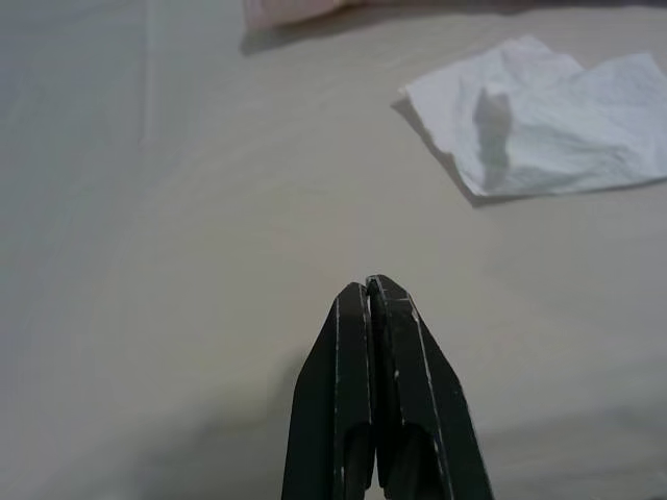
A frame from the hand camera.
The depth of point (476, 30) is 0.282 metres.
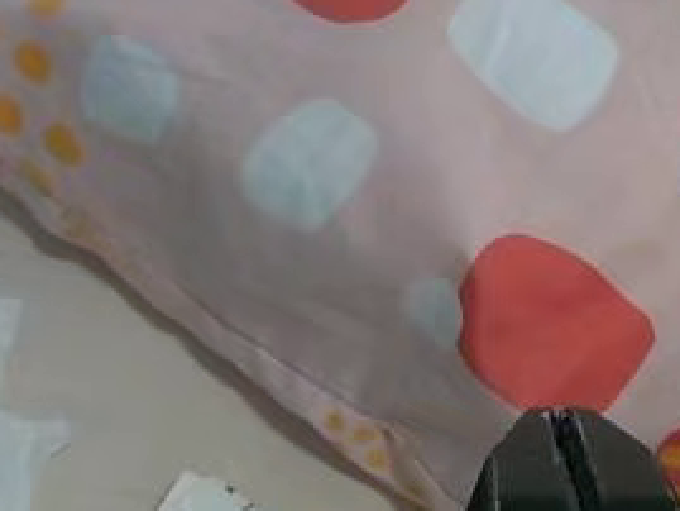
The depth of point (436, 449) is 0.337 metres.
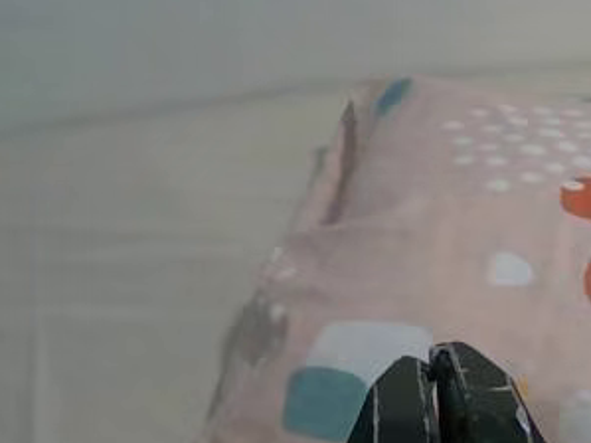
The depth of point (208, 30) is 0.856 metres.
